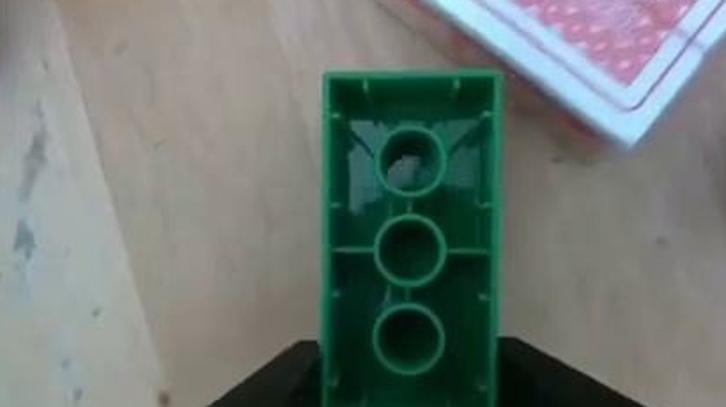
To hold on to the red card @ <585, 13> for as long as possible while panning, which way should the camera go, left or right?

right

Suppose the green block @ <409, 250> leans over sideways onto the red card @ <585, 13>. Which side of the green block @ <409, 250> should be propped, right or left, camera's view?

right

